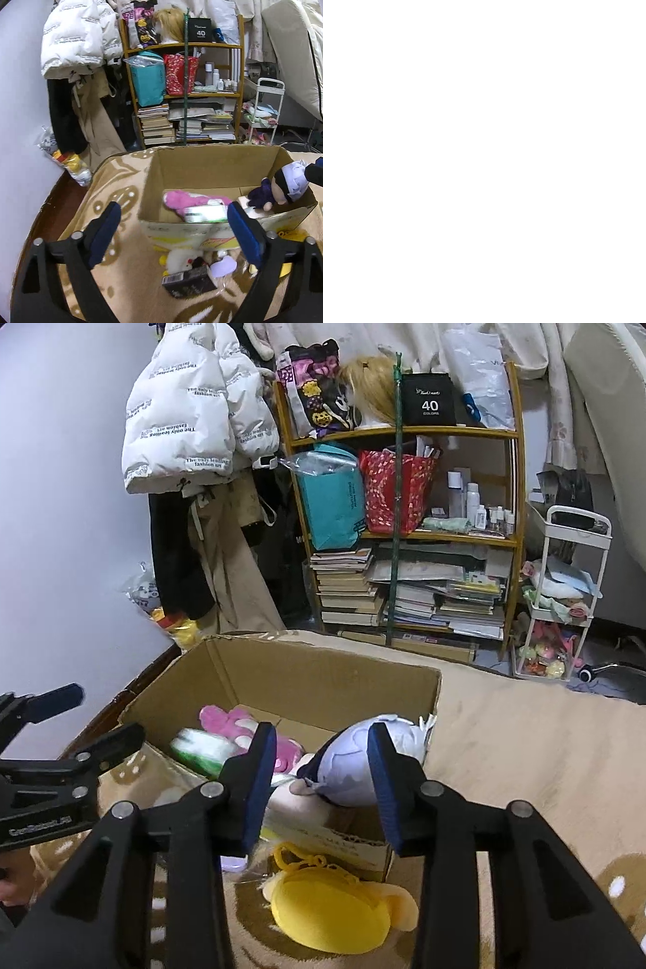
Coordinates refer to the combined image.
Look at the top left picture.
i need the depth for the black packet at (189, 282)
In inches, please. 5.6 in
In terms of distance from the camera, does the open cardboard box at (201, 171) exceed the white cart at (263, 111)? no
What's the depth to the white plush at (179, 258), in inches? 7.1 in
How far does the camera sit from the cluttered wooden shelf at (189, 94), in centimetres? 84.3 cm
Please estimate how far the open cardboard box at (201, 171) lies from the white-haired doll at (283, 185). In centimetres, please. 15.5 cm
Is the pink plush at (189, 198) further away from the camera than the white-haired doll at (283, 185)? yes
